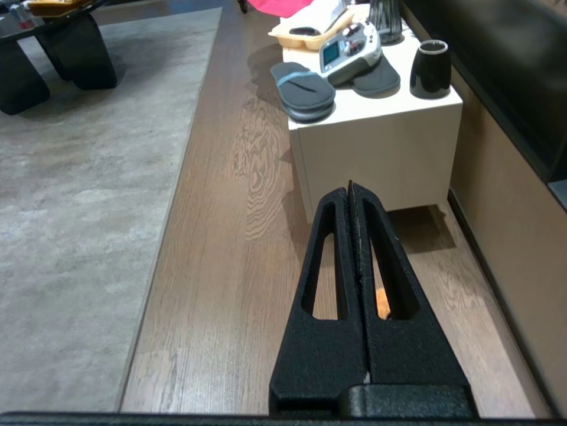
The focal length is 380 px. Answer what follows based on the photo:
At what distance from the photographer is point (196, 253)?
1156mm

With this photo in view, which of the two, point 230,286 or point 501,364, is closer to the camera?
point 501,364

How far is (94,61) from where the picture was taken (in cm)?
196.9

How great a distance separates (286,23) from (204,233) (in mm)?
680

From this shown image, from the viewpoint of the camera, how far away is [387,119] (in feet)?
2.67

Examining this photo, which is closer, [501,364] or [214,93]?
[501,364]

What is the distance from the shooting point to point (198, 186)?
4.519ft

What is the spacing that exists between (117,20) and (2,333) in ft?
8.34

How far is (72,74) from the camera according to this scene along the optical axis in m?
2.04

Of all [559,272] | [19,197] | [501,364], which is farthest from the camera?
[19,197]

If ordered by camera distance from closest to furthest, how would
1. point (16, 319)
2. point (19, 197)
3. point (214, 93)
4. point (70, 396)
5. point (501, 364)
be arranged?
point (501, 364) → point (70, 396) → point (16, 319) → point (19, 197) → point (214, 93)

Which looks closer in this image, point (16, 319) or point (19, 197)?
point (16, 319)

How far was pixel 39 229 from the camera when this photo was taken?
1352 mm

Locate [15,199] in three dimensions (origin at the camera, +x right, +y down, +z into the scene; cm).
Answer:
(-100.2, -5.1, 149.8)

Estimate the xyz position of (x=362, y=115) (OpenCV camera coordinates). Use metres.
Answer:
(0.171, -0.215, 0.815)

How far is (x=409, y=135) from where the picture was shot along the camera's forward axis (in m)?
0.84

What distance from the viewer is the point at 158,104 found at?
185.2 cm

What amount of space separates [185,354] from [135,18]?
8.916 ft

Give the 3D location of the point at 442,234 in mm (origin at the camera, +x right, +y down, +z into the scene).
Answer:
(450, 59, 1045)

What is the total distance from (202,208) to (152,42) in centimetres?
166.7

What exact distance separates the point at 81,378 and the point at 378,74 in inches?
39.46

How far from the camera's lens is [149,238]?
1.23m

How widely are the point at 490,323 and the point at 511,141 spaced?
0.42 metres
